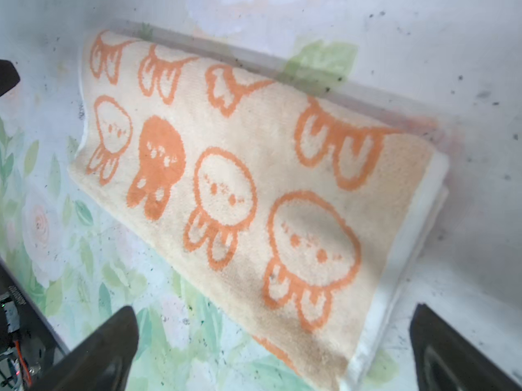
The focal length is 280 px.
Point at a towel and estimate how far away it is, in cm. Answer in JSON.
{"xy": [285, 199], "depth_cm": 13.7}
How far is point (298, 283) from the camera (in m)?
0.139
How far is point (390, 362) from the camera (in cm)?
13.1
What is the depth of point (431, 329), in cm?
7.9
